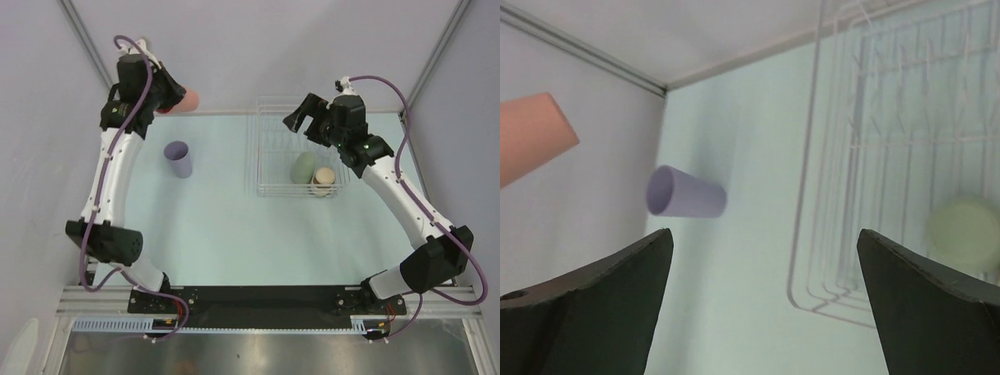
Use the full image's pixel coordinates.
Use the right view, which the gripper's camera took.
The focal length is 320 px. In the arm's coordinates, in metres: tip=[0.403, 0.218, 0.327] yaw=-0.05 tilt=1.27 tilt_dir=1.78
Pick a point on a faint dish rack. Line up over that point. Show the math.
Faint dish rack: at (895, 123)
Where the gripper would land: (930, 271)
Gap right in the image ≈ -0.015 m
Gap up in the image ≈ 0.196 m
Image right, in the arm's axes = (cos(yaw), sin(yaw)) = (cos(-0.05), sin(-0.05)) = (0.999, -0.050)
Image up, in the arm's axes = (-sin(yaw), cos(yaw)) = (0.050, 0.999)
Move = gap right × image right + gap up × image up = -0.015 × (0.999, -0.050) + 0.196 × (0.050, 0.999) = (-0.005, 0.197) m
New position = tip + move = (0.403, 0.218) + (-0.005, 0.197) = (0.398, 0.415) m
Length of the move = √((-0.005)² + 0.197²) = 0.197 m
Lined up before moving (within 0.02 m)? 0.197 ≥ 0.02, so no
